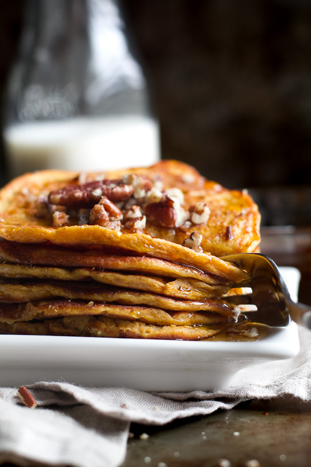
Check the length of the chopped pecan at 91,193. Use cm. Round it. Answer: ~3 cm
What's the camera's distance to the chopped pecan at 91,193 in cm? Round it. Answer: ~28 cm
